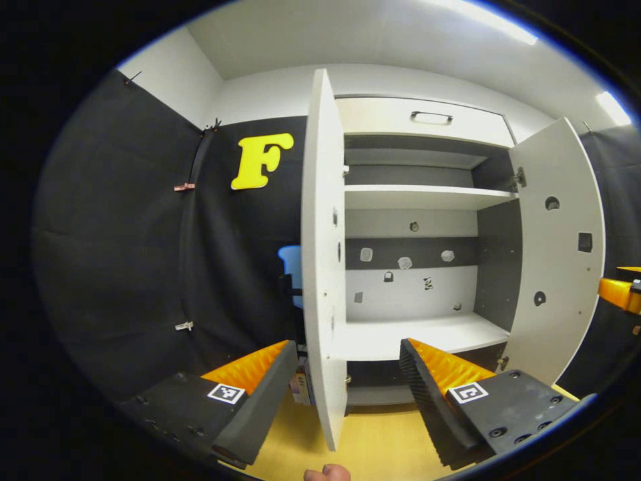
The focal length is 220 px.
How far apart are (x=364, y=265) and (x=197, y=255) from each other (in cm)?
75.5

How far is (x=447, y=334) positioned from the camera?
0.52m

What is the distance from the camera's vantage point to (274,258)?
0.91 m

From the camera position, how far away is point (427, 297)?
71.2cm

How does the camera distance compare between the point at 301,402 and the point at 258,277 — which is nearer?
the point at 301,402

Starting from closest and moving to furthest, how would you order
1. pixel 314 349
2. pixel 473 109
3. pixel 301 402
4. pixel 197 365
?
pixel 314 349, pixel 473 109, pixel 301 402, pixel 197 365

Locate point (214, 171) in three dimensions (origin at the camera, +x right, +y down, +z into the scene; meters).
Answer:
(-0.539, -0.384, 0.919)

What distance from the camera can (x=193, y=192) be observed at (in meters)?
0.88

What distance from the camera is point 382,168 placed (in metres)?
0.74

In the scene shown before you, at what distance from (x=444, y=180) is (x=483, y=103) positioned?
1137 mm

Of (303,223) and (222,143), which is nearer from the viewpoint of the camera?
(303,223)

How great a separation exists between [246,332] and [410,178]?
106.4 centimetres

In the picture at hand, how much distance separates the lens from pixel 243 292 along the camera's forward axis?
0.90 meters

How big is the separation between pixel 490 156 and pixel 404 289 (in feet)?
2.04

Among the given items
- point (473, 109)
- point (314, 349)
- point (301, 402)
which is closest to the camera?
point (314, 349)

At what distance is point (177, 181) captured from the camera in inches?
31.68

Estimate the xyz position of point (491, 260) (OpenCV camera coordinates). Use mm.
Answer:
(577, 78, 553)

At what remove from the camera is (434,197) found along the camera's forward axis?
506mm

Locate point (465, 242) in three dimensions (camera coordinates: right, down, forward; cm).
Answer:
(54.2, 0.5, 66.9)

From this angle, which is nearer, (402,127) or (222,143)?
(402,127)

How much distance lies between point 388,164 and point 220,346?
1228mm

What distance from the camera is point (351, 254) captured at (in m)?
0.77

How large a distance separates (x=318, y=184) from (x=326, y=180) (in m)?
0.04
